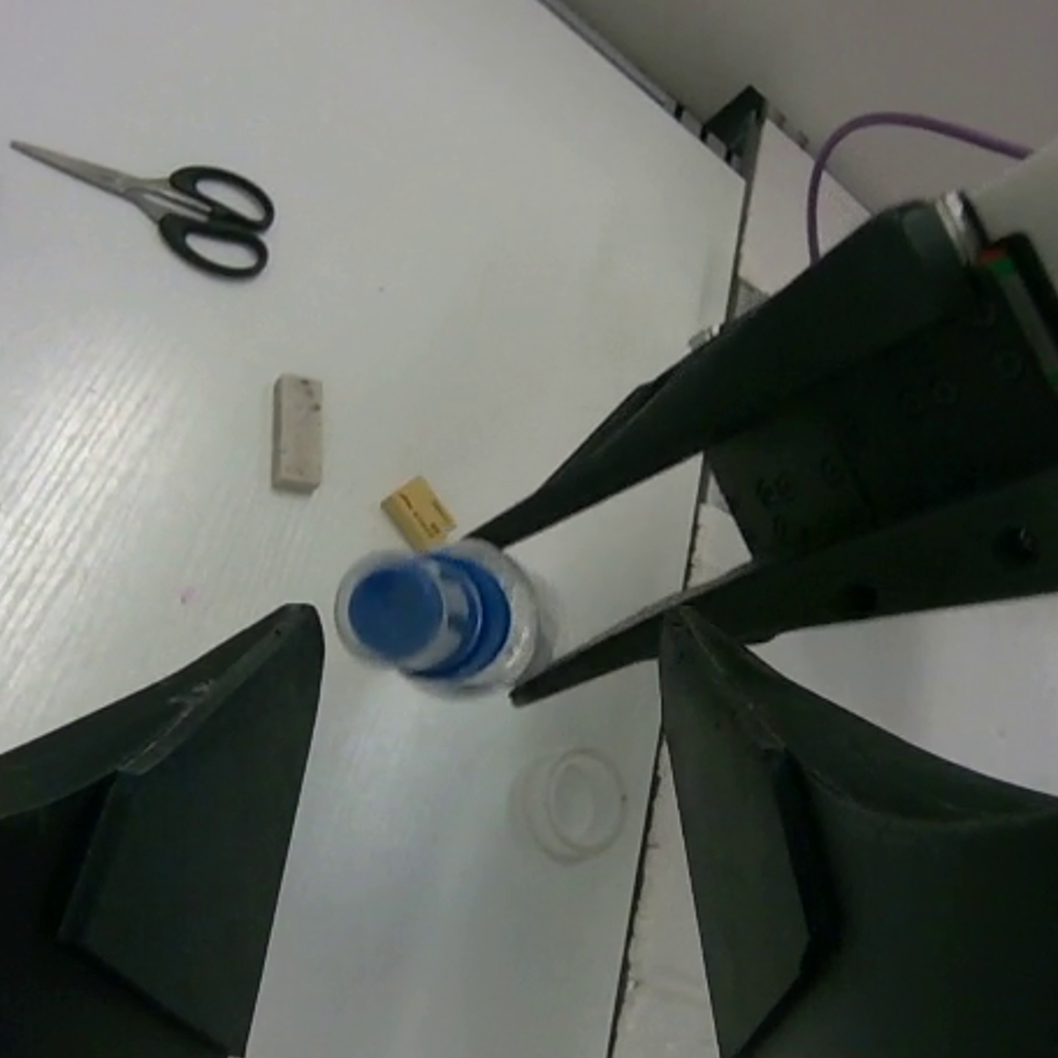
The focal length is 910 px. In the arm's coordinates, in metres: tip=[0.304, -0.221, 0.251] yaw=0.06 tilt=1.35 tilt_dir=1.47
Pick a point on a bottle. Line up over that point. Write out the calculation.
Bottle: pixel (455, 616)
Spot straight below the gripper: (473, 630)
Offset right in the picture ≈ -0.005 m
Offset up in the picture ≈ 0.000 m
Picture right, in the arm's axes = (cos(yaw), sin(yaw)) = (cos(0.06), sin(0.06)) = (0.998, 0.060)
Picture up, in the arm's axes = (-sin(yaw), cos(yaw)) = (-0.060, 0.998)
Move = offset right × picture right + offset up × picture up = -0.005 × (0.998, 0.060) + 0.000 × (-0.060, 0.998) = (-0.005, 0.000) m
Target = tip + move = (0.304, -0.221) + (-0.005, 0.000) = (0.299, -0.221) m
Distance to move = √((-0.005)² + 0.000²) = 0.005 m
Lined up already (within 0.02 m)? 0.005 < 0.02, so yes
